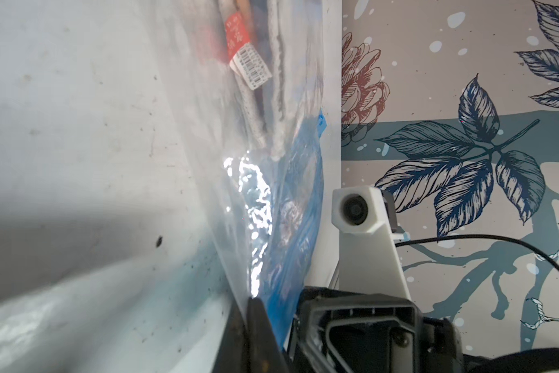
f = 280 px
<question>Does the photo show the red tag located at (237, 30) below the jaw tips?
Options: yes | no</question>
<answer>no</answer>
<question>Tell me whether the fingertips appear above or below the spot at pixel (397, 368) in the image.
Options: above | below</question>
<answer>above</answer>
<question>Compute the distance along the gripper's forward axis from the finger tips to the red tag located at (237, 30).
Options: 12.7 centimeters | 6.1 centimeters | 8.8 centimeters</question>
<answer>8.8 centimeters</answer>
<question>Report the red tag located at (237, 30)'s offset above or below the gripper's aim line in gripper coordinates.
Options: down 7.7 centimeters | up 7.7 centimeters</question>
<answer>up 7.7 centimeters</answer>
